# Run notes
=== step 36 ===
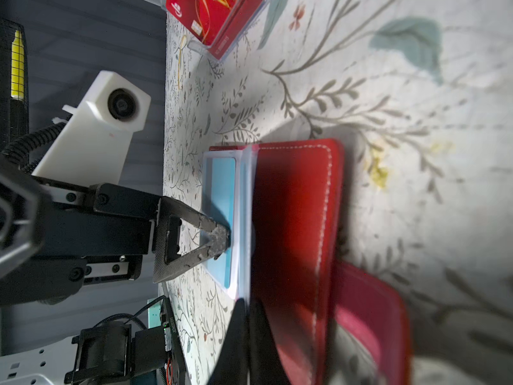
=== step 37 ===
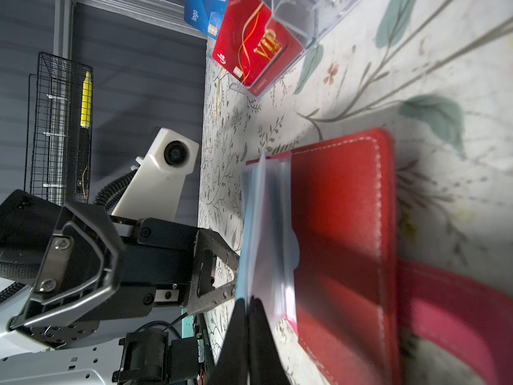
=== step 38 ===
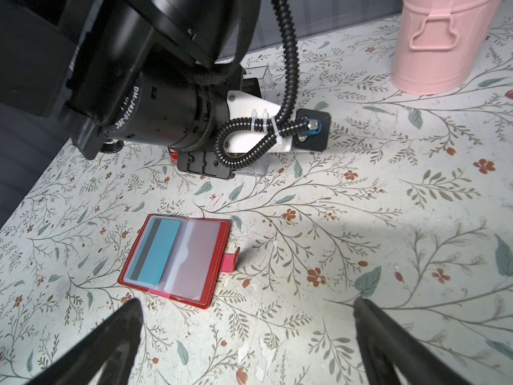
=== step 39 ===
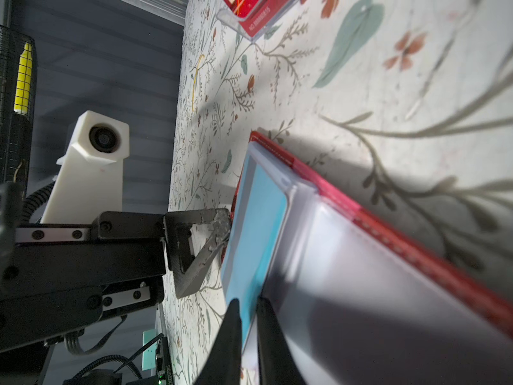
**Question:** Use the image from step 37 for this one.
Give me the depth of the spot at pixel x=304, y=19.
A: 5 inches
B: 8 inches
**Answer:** A

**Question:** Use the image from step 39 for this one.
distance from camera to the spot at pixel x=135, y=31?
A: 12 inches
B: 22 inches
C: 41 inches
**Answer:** B

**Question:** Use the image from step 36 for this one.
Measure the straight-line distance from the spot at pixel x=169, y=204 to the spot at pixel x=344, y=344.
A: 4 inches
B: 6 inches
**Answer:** B

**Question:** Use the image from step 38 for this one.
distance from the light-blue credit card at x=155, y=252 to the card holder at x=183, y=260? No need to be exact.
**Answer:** 2 inches

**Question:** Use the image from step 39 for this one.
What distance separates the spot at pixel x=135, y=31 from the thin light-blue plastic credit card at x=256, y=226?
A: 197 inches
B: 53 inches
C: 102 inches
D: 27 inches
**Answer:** D

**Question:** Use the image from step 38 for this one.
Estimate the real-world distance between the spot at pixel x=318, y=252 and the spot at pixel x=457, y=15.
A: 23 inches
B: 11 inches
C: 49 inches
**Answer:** B

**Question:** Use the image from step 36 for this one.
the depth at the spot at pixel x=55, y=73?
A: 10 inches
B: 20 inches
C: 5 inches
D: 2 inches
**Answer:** B

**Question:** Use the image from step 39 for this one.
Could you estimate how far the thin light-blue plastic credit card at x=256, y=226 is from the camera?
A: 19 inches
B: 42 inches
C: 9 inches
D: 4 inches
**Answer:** D

